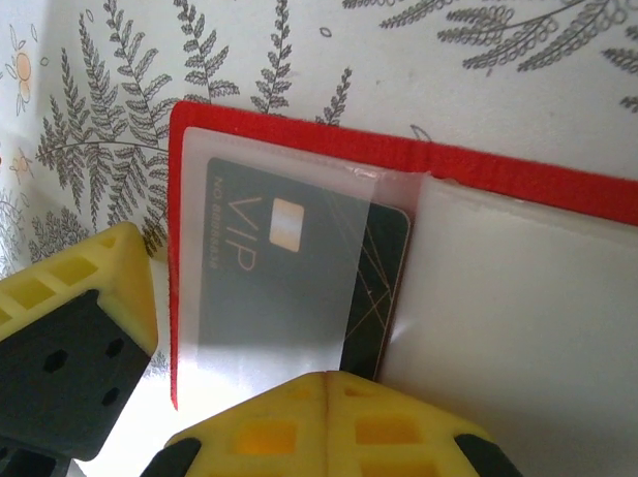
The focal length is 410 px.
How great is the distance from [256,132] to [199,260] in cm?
4.5

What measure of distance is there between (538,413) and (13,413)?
4.42 inches

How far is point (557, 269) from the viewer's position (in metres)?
0.067

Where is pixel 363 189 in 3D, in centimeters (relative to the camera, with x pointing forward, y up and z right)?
(8.6, 1.0, 0.9)

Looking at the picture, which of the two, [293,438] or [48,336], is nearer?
[293,438]

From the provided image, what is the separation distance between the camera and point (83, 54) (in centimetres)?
14.2

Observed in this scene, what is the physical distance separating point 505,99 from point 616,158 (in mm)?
20

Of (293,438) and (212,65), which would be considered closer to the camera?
(293,438)

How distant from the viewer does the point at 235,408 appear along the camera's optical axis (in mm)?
73

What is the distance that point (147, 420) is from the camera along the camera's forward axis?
0.541 feet

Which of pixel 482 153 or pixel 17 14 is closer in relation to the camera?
pixel 482 153

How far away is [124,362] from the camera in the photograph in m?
0.118

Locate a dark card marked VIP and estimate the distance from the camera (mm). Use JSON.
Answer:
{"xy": [298, 269], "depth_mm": 100}

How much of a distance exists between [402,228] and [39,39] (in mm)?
166

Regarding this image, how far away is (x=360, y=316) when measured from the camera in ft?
0.304

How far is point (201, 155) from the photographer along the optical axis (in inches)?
4.43

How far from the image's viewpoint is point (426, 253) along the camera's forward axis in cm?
8.1

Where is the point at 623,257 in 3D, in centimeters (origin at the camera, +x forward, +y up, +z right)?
(6.2, -0.3, 4.7)
